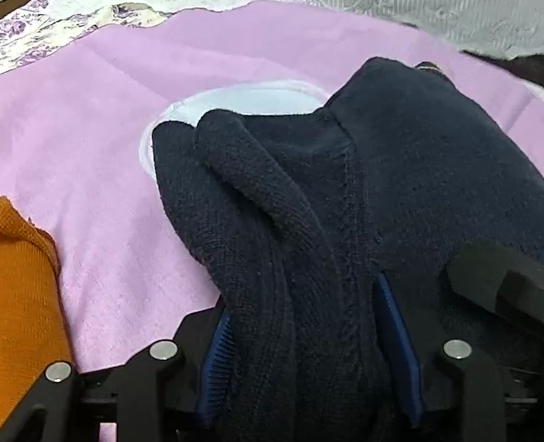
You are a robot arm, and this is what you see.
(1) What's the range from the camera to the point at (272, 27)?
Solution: 422 mm
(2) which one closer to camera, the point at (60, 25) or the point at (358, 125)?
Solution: The point at (358, 125)
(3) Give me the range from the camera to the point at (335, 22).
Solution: 423 mm
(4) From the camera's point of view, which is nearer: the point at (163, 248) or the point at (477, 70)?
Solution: The point at (163, 248)
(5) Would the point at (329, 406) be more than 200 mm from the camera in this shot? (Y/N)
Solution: N
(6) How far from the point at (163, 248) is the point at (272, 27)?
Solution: 356 mm
